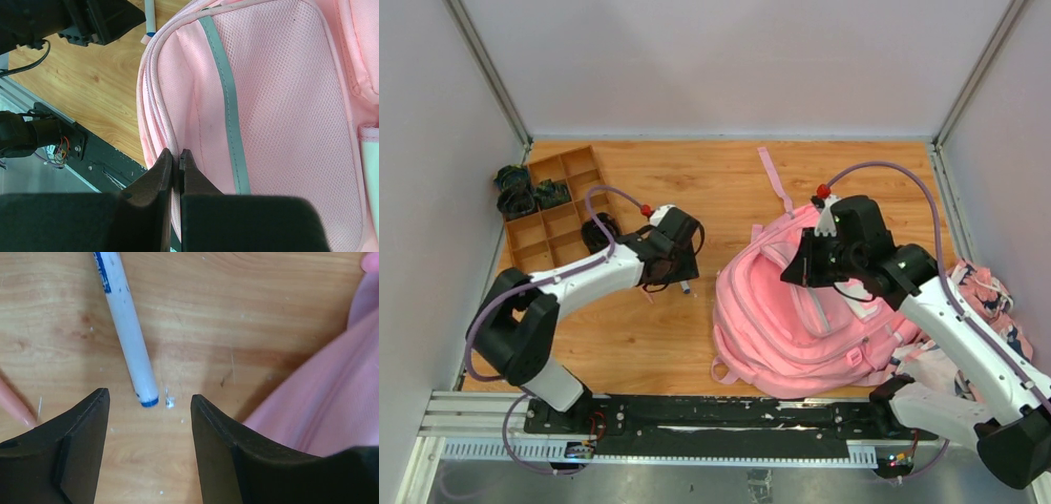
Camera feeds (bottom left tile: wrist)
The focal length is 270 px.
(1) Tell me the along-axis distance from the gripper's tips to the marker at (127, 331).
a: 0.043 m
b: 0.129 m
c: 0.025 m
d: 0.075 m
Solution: a: 0.043 m
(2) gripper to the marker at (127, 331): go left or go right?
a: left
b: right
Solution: a: left
